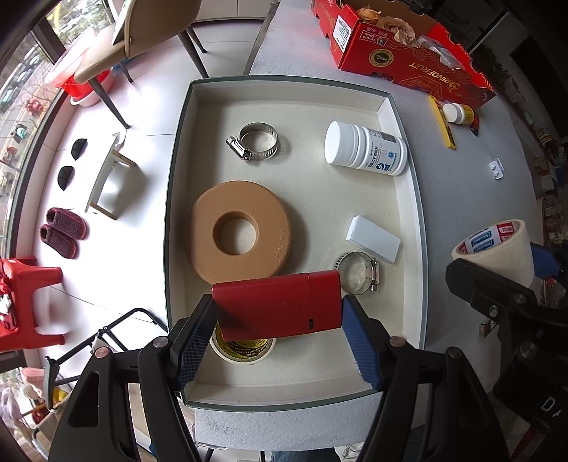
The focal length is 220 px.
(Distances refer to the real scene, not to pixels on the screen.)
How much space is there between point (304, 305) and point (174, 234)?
103 mm

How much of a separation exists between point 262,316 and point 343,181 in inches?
5.31

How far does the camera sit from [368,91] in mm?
168

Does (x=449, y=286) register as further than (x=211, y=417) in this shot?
No

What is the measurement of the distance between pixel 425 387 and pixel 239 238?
0.877 ft

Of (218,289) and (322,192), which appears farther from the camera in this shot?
(322,192)

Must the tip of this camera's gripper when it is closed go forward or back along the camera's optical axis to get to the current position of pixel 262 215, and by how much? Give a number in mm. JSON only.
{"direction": "forward", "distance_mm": 24}

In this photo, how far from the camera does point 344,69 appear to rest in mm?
205

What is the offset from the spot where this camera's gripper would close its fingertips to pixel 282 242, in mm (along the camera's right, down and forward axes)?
(3, -35, 23)

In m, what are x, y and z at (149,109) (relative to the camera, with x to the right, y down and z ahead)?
(-0.579, -0.593, 0.713)

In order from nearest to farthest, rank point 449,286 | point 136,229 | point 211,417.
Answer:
1. point 449,286
2. point 211,417
3. point 136,229

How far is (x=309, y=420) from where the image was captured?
156mm

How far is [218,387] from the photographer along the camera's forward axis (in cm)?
15.1

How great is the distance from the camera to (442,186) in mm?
200

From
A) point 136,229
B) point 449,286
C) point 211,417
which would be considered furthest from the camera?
point 136,229

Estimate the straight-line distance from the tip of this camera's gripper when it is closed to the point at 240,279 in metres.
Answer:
0.03

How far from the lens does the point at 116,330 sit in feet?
1.98

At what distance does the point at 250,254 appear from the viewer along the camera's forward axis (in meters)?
0.15

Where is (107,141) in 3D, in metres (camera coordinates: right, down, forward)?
(-0.573, -0.337, 0.504)

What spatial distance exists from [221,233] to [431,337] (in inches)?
9.34

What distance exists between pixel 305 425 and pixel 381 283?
15.6 centimetres

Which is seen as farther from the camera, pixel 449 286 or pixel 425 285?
pixel 425 285

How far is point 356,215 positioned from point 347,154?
53 mm

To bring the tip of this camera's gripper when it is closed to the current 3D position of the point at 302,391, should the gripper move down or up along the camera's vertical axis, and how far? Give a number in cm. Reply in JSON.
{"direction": "down", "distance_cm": 8.8}

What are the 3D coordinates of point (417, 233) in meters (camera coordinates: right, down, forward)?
(0.119, -0.008, 0.160)

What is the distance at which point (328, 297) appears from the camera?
0.344 feet

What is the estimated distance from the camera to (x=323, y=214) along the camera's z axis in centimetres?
17.5
